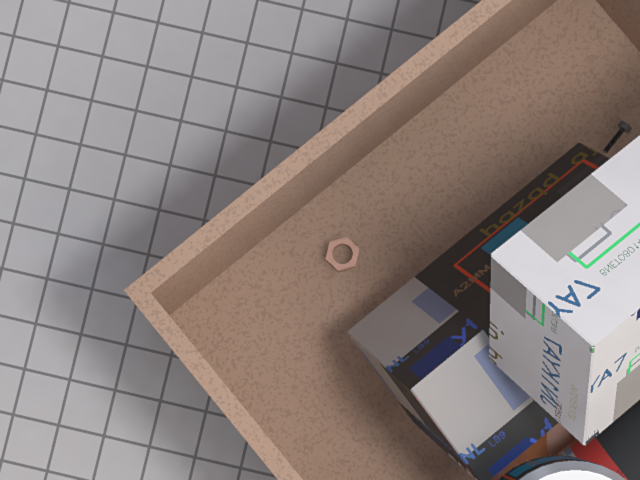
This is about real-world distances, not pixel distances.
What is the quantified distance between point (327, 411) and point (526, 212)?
15.3 cm

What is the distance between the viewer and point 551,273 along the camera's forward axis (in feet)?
3.409

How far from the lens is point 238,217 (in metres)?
1.134

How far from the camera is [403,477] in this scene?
4.049ft

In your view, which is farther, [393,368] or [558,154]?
[558,154]

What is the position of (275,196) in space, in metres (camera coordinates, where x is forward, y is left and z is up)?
(1.149, 0.022, 0.021)

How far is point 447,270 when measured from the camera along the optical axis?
1186 millimetres

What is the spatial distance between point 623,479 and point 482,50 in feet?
0.800

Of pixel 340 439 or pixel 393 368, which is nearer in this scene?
pixel 393 368

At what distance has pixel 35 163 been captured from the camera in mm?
1260

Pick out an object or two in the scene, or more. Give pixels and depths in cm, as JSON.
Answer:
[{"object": "bolt", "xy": [622, 129], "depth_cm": 125.1}]

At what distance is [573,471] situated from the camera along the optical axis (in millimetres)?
1110

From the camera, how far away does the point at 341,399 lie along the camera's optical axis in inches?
48.81

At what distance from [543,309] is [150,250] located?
0.288m

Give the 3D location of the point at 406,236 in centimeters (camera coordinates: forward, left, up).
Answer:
(125.0, -4.6, 0.2)

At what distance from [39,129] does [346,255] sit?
6.96 inches

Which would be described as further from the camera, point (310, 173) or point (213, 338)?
point (213, 338)

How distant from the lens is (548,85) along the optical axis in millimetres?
1259
